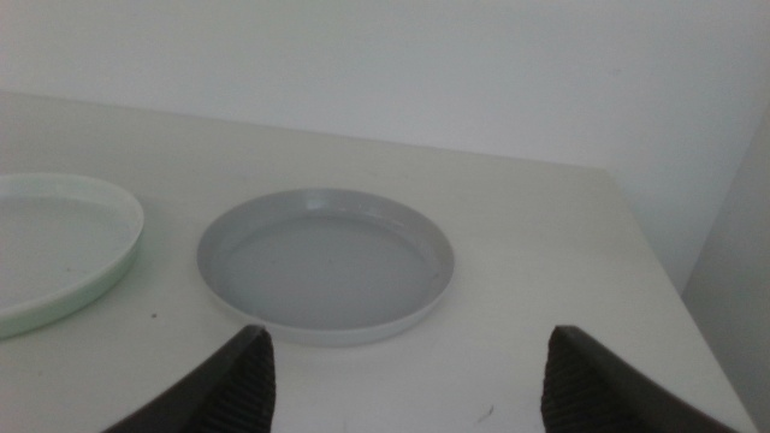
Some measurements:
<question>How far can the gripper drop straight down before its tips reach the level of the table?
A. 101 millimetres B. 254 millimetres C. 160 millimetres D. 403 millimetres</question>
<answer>C.</answer>
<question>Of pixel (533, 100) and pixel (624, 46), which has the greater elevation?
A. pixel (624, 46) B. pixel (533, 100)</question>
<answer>A.</answer>
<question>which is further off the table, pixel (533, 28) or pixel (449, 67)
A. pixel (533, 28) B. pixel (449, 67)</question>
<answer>A.</answer>
